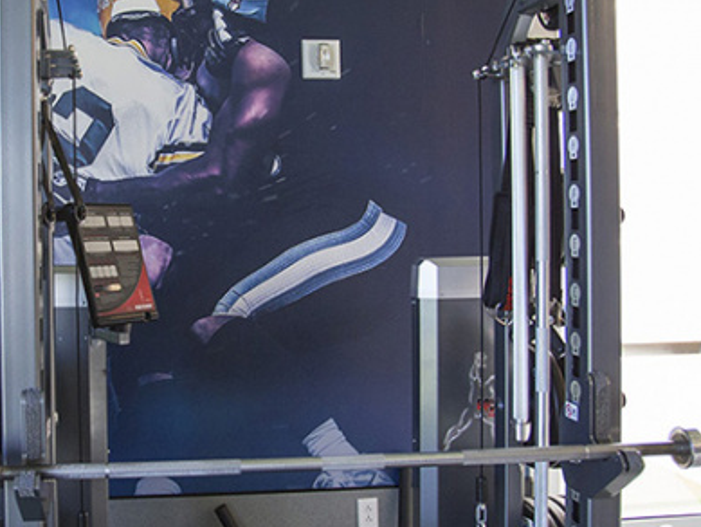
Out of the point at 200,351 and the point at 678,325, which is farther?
the point at 678,325

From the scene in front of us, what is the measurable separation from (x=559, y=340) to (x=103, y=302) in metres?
1.09

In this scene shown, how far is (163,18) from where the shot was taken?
8.87 feet

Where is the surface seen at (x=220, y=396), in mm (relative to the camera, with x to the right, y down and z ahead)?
(-462, 462, 2855)

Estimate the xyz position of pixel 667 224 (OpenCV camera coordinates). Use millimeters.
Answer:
(1197, -160, 3523)

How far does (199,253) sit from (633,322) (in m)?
1.74

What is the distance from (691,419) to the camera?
3.62 meters

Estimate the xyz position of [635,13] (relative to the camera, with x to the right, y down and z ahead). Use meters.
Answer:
(1.07, -0.98, 3.45)

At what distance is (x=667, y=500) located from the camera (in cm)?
362

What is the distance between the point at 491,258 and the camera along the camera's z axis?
2.15 m

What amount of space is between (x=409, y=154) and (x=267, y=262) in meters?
0.64

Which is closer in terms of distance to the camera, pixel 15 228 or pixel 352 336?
pixel 15 228

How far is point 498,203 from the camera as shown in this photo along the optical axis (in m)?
2.12

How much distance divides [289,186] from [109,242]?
3.44ft

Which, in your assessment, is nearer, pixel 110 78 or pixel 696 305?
pixel 110 78

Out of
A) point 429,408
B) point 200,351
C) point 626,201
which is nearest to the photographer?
point 429,408

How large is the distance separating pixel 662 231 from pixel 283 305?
1.57m

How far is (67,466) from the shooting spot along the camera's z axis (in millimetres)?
1299

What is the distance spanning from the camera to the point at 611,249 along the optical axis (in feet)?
5.67

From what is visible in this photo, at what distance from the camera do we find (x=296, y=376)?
2.93m

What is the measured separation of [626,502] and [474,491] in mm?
1507

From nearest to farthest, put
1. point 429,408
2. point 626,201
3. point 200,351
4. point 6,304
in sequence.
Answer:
point 6,304 → point 429,408 → point 200,351 → point 626,201

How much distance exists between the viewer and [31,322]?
1.34 meters
